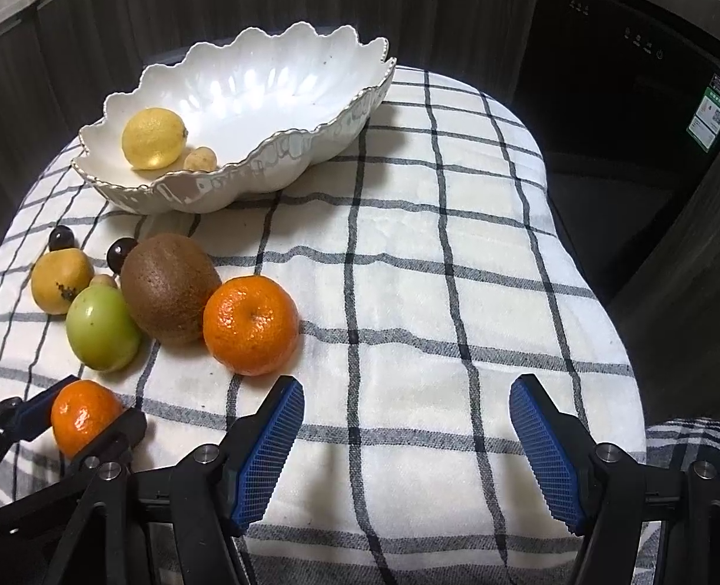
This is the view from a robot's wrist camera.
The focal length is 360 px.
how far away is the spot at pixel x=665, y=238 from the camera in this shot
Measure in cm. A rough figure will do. About 33 cm.
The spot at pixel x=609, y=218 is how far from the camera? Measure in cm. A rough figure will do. About 46 cm.
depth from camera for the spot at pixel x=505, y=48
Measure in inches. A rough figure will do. About 27 in.
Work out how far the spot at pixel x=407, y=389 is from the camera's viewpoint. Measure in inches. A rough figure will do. About 7 in.
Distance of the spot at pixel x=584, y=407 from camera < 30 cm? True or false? True.
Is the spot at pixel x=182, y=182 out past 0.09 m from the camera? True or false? True.
